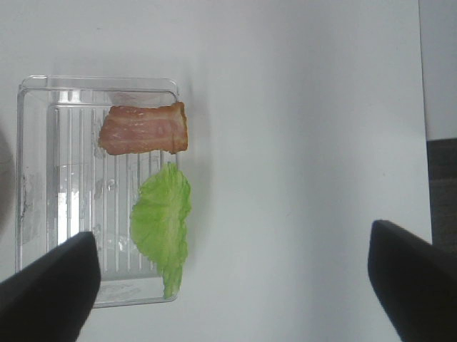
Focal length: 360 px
**Question:** If this photo were flipped horizontally, which side would the bacon be on, right or left?
**Answer:** right

**Question:** Starting at the middle of the photo, does the path to the bacon head away from or towards the left border?
**Answer:** towards

**Question:** Seen from the camera, would moving rightward make the gripper's sideways miss of the lettuce worse?
**Answer:** yes

